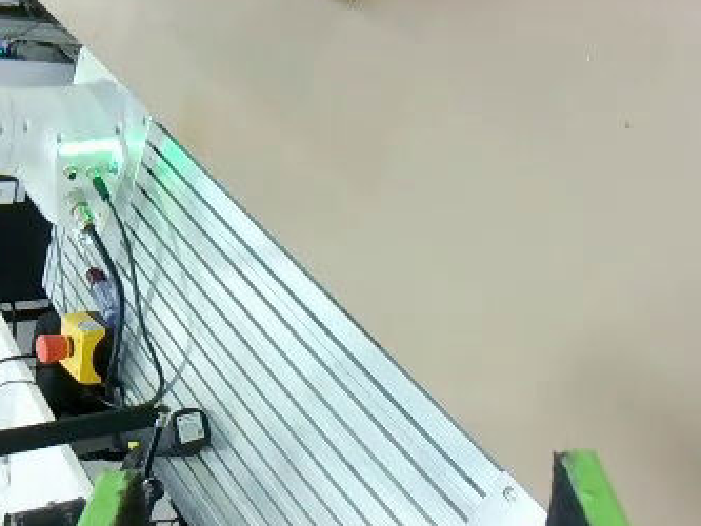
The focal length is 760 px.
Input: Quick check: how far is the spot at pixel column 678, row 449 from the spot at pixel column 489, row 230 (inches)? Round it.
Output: about 6 in
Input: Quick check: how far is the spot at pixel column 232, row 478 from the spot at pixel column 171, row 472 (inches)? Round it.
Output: about 5 in
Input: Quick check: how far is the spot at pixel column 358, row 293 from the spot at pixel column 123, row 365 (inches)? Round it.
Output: about 24 in
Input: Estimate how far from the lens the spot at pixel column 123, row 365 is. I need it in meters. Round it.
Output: about 0.96 m
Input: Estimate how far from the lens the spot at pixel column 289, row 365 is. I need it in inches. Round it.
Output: about 28 in
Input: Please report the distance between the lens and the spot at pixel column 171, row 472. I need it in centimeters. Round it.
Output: about 91 cm
